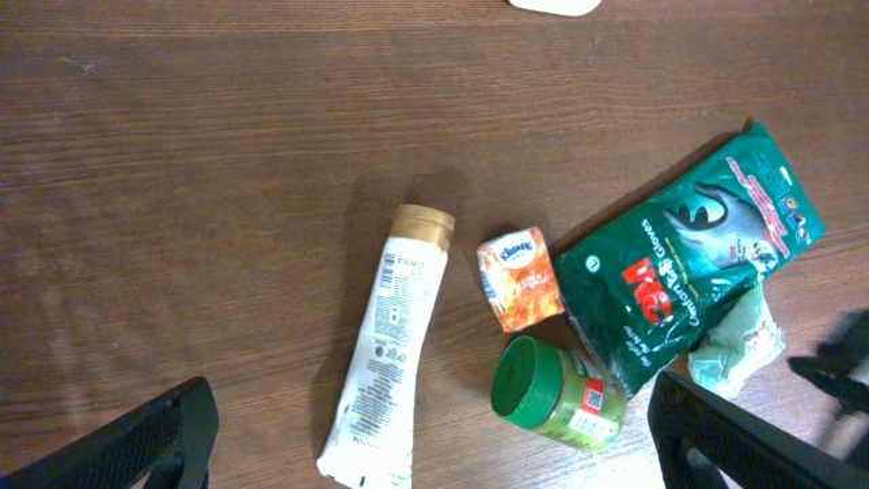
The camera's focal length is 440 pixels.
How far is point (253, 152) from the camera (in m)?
0.34
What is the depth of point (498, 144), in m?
0.39
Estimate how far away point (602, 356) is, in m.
0.38
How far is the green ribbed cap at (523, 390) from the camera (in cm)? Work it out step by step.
Actual size ≈ 6.1 cm
Endpoints: (511, 420), (544, 343)
Size in the image = sqrt((544 - 511)^2 + (420 - 343)^2) = 84 px
Depth = focal length * actual size / size in the image = 440 * 6.1 / 84 = 32.0 cm
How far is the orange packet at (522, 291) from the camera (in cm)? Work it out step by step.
Actual size ≈ 7.4 cm
Endpoints: (505, 235), (532, 323)
Size in the image = sqrt((532 - 505)^2 + (323 - 235)^2) = 92 px
Depth = focal length * actual size / size in the image = 440 * 7.4 / 92 = 35.4 cm
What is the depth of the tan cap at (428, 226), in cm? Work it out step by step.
Actual size ≈ 4.5 cm
Endpoints: (393, 216), (451, 233)
Size in the image = sqrt((451 - 393)^2 + (233 - 216)^2) = 60 px
Depth = focal length * actual size / size in the image = 440 * 4.5 / 60 = 33.0 cm
